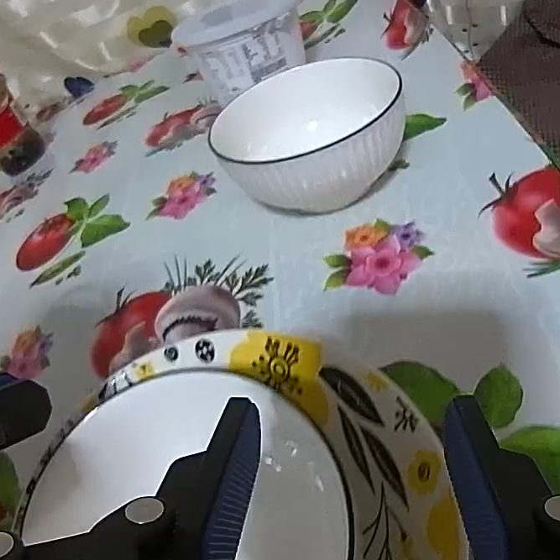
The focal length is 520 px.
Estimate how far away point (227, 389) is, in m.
0.163
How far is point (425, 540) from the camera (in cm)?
14.4
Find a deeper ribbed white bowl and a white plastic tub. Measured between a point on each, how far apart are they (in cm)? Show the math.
Deeper ribbed white bowl: at (332, 106), depth ≈ 33.5 cm
White plastic tub: at (238, 41), depth ≈ 37.7 cm
Difference in the image plane ≈ 10.6 cm
Depth difference = 37.7 - 33.5 = 4.2 cm
Total distance = √(difference in the image plane² + depth difference²) = √(10.6² + 4.2²) = 11.4 cm
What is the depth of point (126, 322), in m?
0.301
